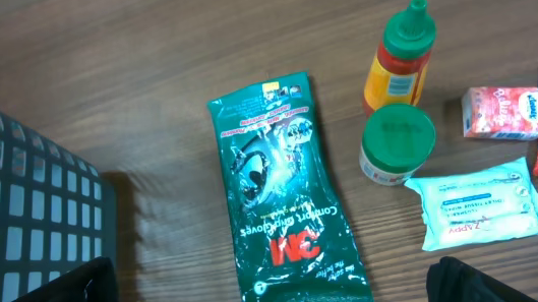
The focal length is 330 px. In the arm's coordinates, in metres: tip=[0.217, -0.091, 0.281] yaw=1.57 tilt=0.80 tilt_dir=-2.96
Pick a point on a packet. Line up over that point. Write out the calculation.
Packet: pixel (481, 204)
Spot straight below the gripper: (325, 272)
Error right in the picture ≈ 0.163 m
Error up in the picture ≈ 0.066 m
Picture right, in the arm's axes = (cos(yaw), sin(yaw)) = (cos(1.57), sin(1.57)) = (0.001, 1.000)
Picture up, in the arm's axes = (-sin(yaw), cos(yaw)) = (-1.000, 0.001)
Move = error right × picture right + error up × picture up = 0.163 × (0.001, 1.000) + 0.066 × (-1.000, 0.001) = (-0.066, 0.163) m
Goal = tip + move = (0.217, -0.091) + (-0.066, 0.163) = (0.151, 0.072) m
Length of the move = √((-0.066)² + 0.163²) = 0.176 m
Already lined up (within 0.02 m)? 0.176 ≥ 0.02, so no
